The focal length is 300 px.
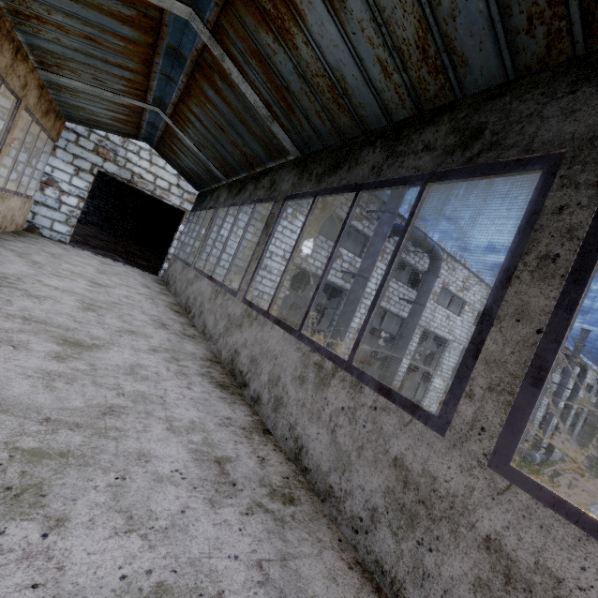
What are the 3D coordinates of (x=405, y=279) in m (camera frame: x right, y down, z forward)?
(10.19, -1.84, 28.66)

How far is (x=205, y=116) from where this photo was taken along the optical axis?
484cm

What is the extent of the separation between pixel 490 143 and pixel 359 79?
1.33 m

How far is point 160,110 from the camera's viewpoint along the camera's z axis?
576cm

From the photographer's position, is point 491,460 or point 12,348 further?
point 12,348

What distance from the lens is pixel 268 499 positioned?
1765 mm

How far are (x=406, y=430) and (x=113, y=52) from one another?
566 cm

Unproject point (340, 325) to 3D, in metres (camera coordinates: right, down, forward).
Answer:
(1.67, 1.06, 11.95)

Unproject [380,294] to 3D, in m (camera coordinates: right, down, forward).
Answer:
(0.57, -0.03, 2.12)

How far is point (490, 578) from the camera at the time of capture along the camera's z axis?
1.18m

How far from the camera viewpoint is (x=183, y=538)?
1.31 m

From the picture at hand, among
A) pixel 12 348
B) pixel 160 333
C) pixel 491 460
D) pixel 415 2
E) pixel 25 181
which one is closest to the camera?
pixel 491 460

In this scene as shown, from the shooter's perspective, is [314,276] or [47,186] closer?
[47,186]

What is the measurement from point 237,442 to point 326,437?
2.18 ft

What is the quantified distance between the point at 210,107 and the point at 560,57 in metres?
4.27

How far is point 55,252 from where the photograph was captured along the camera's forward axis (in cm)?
645

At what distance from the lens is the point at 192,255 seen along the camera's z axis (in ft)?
31.7

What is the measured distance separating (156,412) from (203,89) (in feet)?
14.1

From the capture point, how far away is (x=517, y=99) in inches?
69.4

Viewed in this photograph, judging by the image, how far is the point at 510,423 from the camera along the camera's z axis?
1.30m

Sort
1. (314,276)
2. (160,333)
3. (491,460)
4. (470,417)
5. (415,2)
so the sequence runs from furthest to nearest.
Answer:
(314,276), (160,333), (415,2), (470,417), (491,460)

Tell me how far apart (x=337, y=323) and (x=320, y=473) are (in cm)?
1013

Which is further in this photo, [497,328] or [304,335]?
[304,335]
